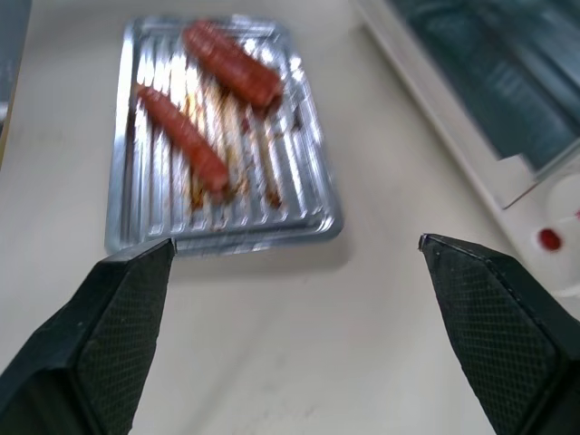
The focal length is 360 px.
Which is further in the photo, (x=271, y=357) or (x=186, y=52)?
(x=186, y=52)

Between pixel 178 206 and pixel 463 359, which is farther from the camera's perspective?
pixel 178 206

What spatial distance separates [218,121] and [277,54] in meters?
0.095

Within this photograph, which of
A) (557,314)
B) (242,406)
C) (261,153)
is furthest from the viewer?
(261,153)

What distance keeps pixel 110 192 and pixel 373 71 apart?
0.823ft

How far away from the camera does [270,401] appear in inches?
7.30

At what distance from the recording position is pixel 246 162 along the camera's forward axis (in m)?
0.250

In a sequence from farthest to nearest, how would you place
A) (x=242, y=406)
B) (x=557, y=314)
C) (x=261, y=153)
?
(x=261, y=153) > (x=242, y=406) > (x=557, y=314)

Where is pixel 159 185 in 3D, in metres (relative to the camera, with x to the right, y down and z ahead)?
(-0.081, -0.020, 0.229)

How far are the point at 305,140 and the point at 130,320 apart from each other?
21.5cm

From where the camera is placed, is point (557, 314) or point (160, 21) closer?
point (557, 314)

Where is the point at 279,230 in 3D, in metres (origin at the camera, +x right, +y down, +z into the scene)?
(-0.004, 0.009, 0.228)

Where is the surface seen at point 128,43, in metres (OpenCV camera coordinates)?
(-0.125, -0.138, 0.281)

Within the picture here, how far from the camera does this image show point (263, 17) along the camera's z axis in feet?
1.101

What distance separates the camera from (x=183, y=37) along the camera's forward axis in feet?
0.962

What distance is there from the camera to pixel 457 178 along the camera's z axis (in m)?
0.278

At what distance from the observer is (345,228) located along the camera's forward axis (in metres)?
0.249

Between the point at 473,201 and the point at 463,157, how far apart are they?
0.038 metres

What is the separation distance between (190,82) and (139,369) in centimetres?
24.8

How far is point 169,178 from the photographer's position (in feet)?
0.763

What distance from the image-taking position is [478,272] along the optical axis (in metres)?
0.074

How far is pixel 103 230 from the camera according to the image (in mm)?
211

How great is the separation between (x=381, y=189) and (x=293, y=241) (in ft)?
0.286
